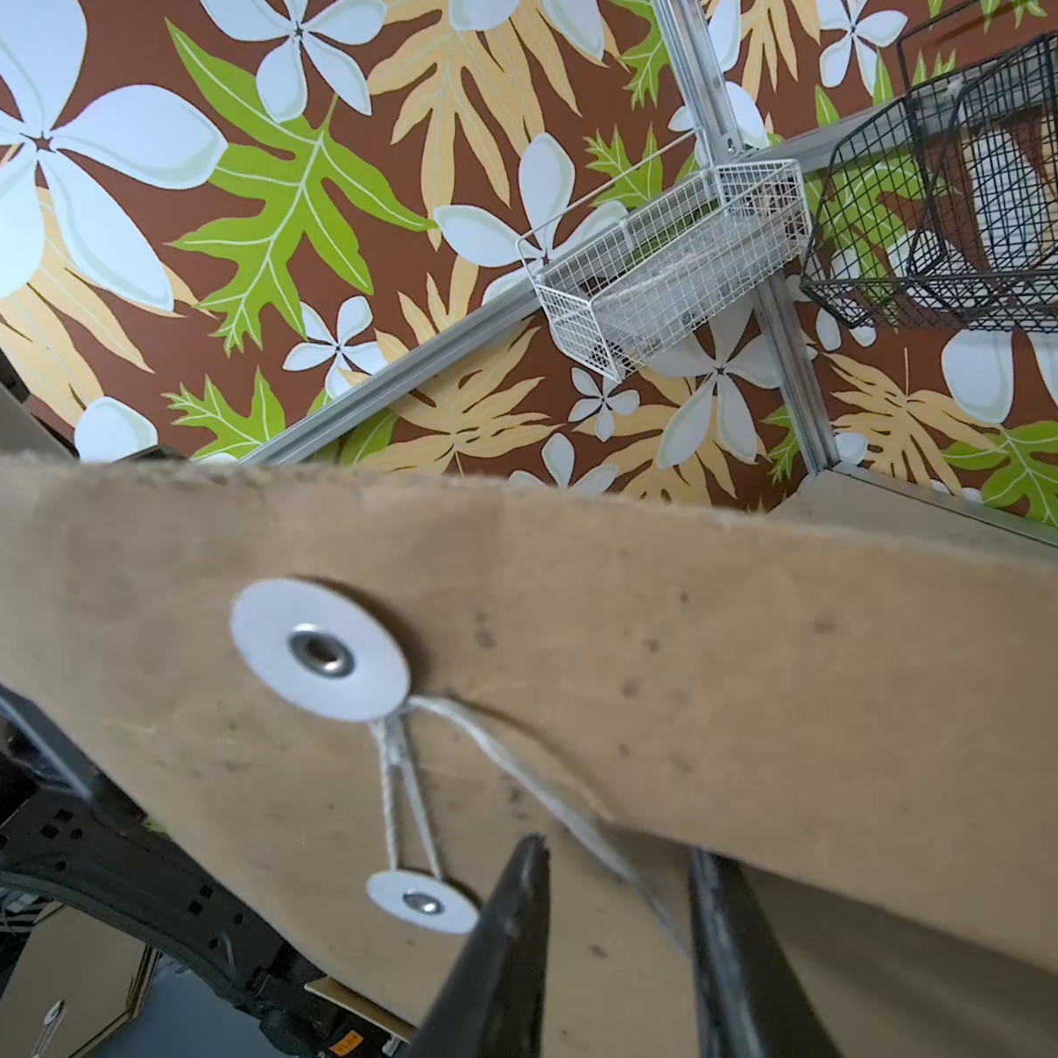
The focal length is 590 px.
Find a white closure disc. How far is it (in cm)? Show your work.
Position in the image: (314, 644)
Edges: (236, 597), (401, 703)
Size in pixels = sqrt((401 - 236)^2 + (703 - 597)^2) = 196 px
Actual size ≈ 2.6 cm
Distance = focal length * actual size / size in pixels = 590 * 2.6 / 196 = 7.8 cm
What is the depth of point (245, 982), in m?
0.429
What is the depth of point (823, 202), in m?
0.642
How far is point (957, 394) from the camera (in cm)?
64.4
